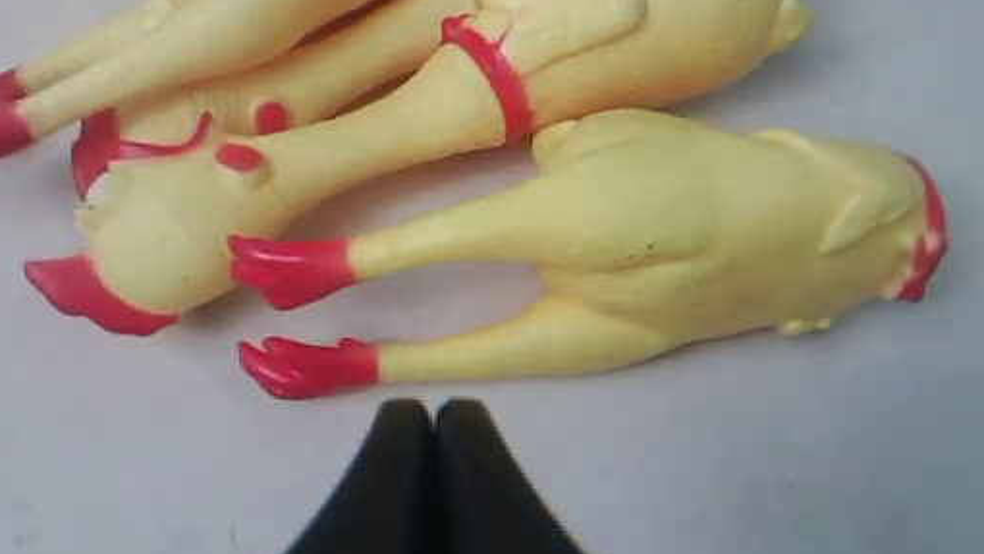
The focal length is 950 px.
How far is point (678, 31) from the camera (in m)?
0.321
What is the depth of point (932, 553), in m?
0.318
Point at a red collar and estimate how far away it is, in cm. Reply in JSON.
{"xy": [932, 242], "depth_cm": 30.2}
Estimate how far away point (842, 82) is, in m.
0.411
